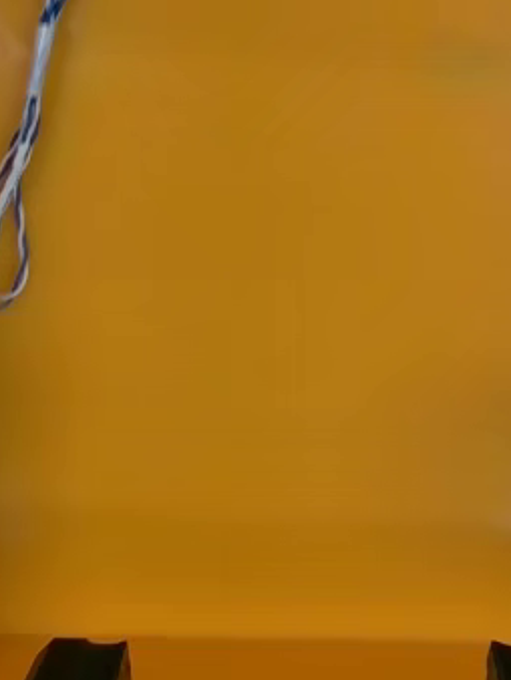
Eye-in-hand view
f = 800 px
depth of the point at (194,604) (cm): 28
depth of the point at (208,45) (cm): 22
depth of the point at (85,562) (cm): 28
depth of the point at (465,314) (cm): 25
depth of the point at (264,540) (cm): 28
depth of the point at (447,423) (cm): 26
